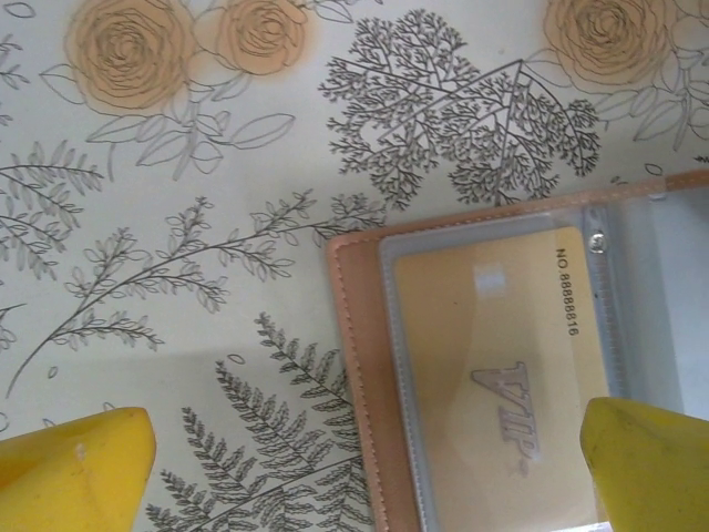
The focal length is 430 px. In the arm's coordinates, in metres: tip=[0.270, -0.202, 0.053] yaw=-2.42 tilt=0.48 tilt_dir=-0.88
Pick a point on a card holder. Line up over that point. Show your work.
Card holder: pixel (489, 320)
Where the gripper would land: (363, 382)
Error right in the image ≈ 0.039 m
Error up in the image ≈ 0.019 m
Image right, in the arm's axes = (cos(yaw), sin(yaw)) = (cos(-2.42), sin(-2.42)) = (-0.751, -0.661)
Image up, in the arm's axes = (-sin(yaw), cos(yaw)) = (0.661, -0.751)
Move = error right × image right + error up × image up = 0.039 × (-0.751, -0.661) + 0.019 × (0.661, -0.751) = (-0.017, -0.040) m
Target = tip + move = (0.270, -0.202) + (-0.017, -0.040) = (0.253, -0.242) m
Distance to move = √((-0.017)² + (-0.040)²) = 0.043 m
Already lined up (within 0.02 m)? 0.043 ≥ 0.02, so no
